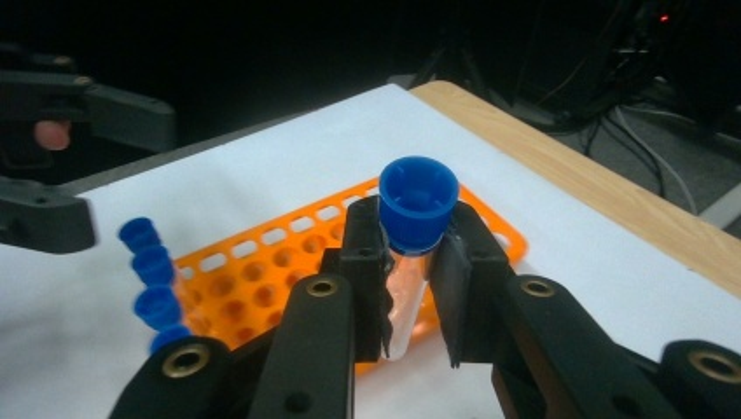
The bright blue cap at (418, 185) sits 0.070 metres from the camera.
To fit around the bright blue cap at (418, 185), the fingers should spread 0.013 metres.
